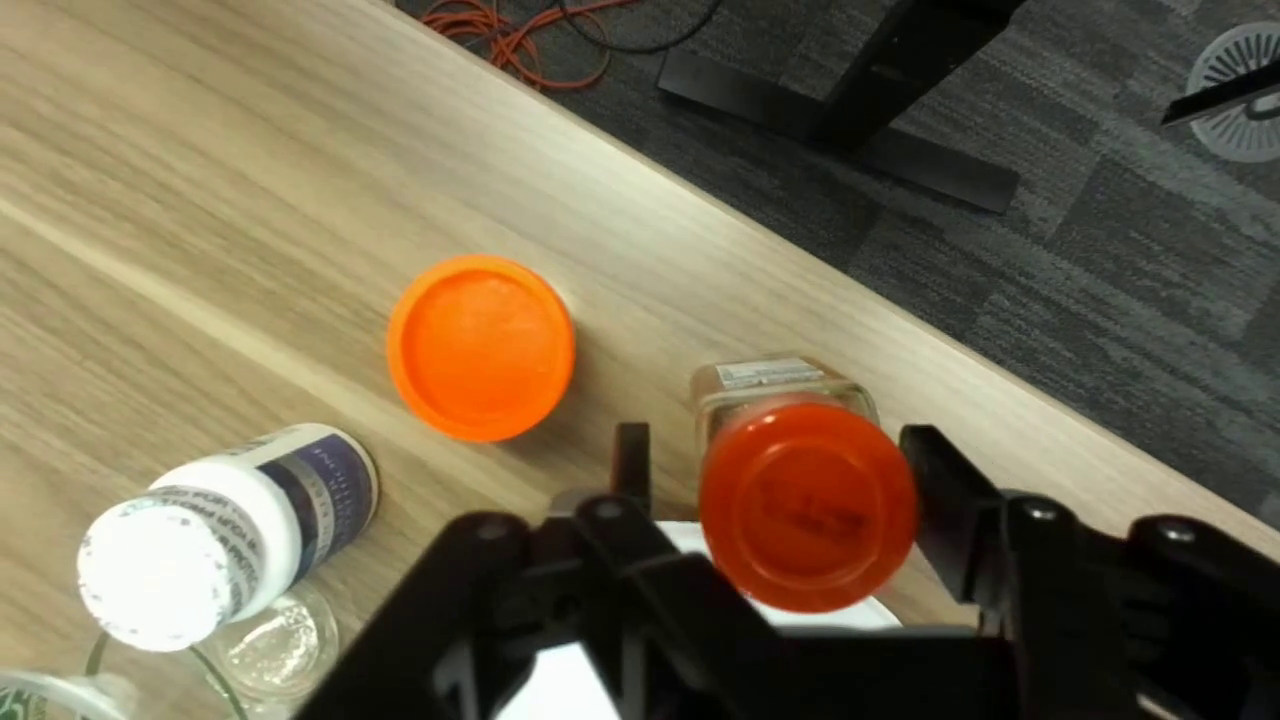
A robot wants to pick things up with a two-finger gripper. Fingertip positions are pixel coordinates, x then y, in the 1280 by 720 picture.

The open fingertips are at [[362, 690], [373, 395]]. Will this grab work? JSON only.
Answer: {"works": false, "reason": "misses"}

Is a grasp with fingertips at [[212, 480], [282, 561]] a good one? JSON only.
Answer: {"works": false, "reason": "too_narrow"}

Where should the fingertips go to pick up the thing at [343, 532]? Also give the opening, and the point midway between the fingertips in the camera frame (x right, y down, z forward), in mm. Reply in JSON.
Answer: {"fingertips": [[172, 429], [293, 632]], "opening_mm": 68, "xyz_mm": [-117, 48, 210]}

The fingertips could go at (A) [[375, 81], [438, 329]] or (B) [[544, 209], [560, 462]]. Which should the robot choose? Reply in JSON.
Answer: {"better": "B", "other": "finger_hits_object"}

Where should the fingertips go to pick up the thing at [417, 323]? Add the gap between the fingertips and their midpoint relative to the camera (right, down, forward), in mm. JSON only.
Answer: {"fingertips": [[468, 227], [543, 450]], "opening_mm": 73, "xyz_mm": [-43, -7, 229]}

